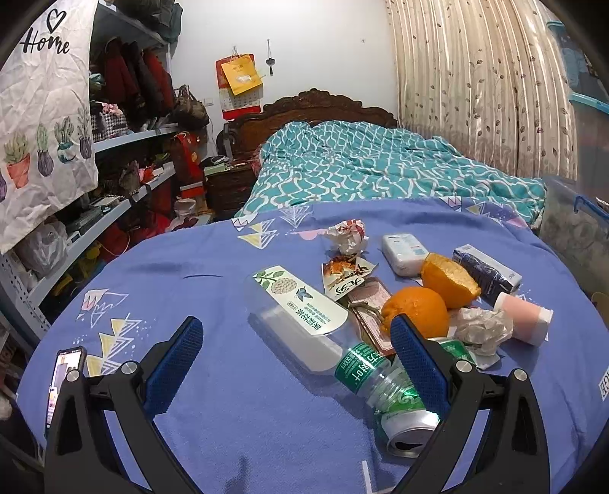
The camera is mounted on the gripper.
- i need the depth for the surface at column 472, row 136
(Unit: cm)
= 115.8
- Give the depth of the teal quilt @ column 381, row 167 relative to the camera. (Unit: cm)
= 107.6
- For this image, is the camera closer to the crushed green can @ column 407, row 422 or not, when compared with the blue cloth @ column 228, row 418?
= yes
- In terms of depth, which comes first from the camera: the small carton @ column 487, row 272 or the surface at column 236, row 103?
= small carton @ column 487, row 272
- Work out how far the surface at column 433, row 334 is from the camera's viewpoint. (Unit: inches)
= 7.6
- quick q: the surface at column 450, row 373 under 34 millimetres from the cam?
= no
